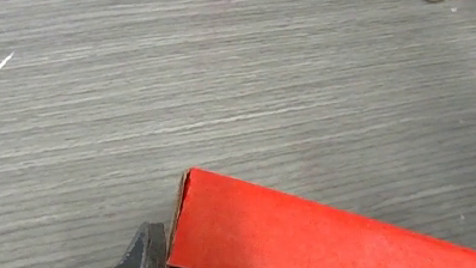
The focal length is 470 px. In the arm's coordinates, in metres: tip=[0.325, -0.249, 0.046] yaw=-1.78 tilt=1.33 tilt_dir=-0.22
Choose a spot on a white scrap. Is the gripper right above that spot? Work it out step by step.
White scrap: at (10, 55)
Spot straight below the gripper: (174, 240)
Error right in the image ≈ -0.073 m
Error up in the image ≈ 0.095 m
Image right, in the arm's axes = (cos(yaw), sin(yaw)) = (cos(-1.78), sin(-1.78)) = (-0.208, -0.978)
Image up, in the arm's axes = (-sin(yaw), cos(yaw)) = (0.978, -0.208)
Move = error right · image right + error up · image up = -0.073 · (-0.208, -0.978) + 0.095 · (0.978, -0.208) = (0.108, 0.052) m
Goal = tip + move = (0.325, -0.249) + (0.108, 0.052) = (0.433, -0.197) m
Distance to move = √(0.108² + 0.052²) = 0.120 m
Lined up (within 0.02 m)? 0.120 ≥ 0.02, so no
